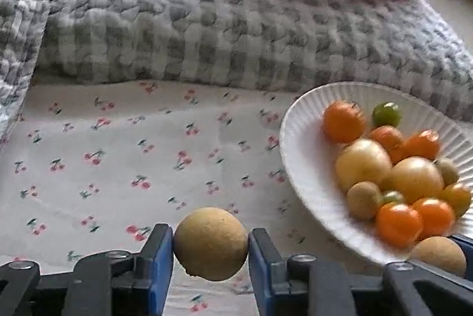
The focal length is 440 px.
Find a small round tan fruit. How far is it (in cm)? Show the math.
Pixel: (211, 242)
Opposite edges: (210, 208), (210, 280)
Span in the image = 280 - 208 = 72 px
Physical span ~ 2.5 cm
Depth = focal length * physical span / span in the image = 440 * 2.5 / 72 = 15.3 cm
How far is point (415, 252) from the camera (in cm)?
16.1
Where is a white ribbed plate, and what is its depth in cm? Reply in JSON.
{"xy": [309, 156], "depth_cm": 35.2}
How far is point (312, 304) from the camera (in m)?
0.080
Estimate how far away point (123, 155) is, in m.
0.353
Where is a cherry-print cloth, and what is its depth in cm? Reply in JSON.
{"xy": [90, 167], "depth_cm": 33.9}
